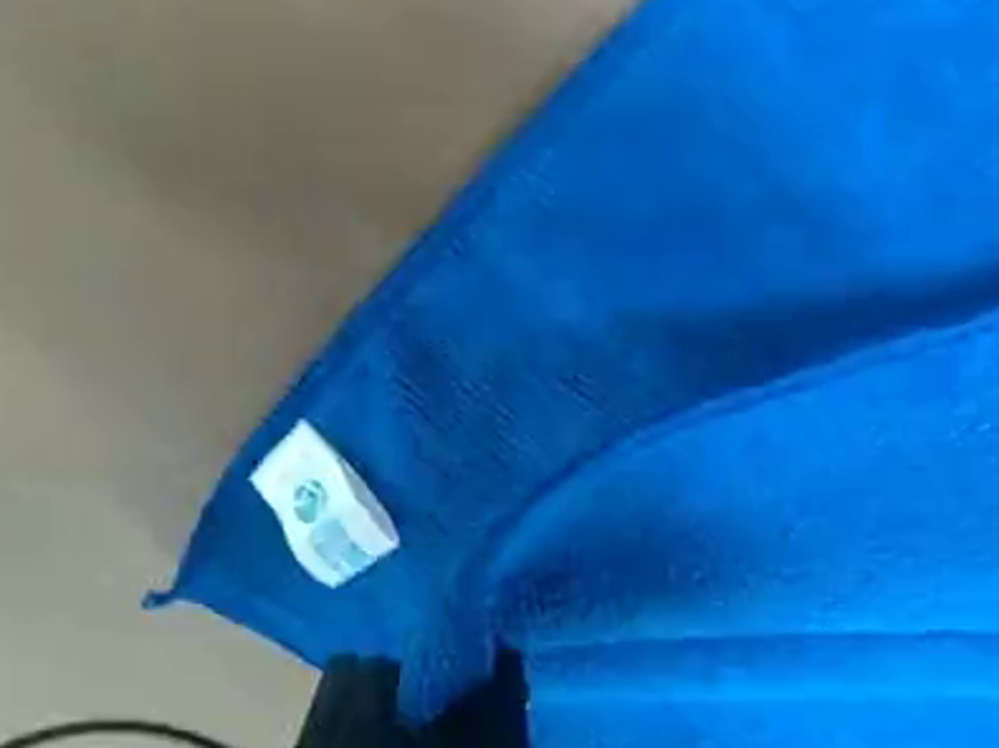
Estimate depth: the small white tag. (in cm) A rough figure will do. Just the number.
22
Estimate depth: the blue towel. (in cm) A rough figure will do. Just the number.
20
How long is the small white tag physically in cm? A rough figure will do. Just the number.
3
